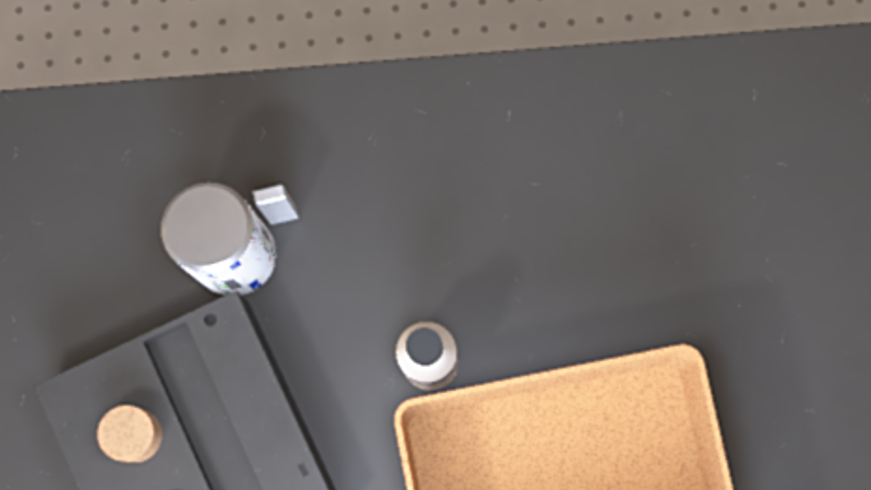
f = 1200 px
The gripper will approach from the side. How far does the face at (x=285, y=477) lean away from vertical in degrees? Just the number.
90
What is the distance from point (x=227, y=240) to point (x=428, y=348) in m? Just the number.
0.184
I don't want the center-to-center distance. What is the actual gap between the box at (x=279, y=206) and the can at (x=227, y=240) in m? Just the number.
0.005
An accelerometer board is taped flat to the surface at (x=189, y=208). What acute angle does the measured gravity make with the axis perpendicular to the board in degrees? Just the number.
0
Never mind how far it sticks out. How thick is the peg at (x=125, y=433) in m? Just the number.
0.044
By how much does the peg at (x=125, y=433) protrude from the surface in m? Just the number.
0.026
